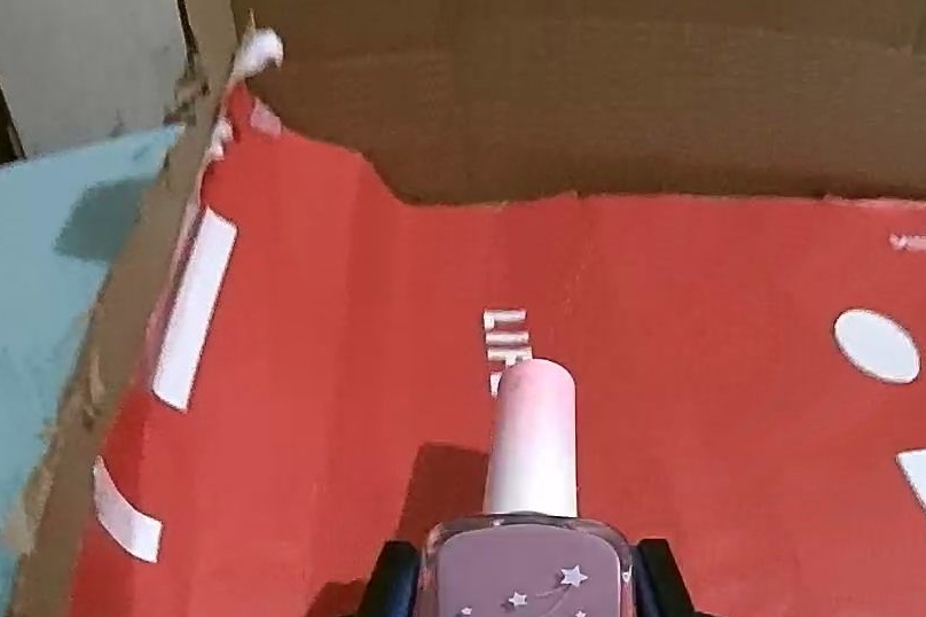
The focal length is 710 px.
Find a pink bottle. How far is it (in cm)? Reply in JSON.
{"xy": [524, 614], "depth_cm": 10.3}
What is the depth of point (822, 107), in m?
0.23
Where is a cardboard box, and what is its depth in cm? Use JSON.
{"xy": [504, 4], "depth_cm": 19.2}
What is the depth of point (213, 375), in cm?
15.2
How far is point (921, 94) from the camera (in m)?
0.22
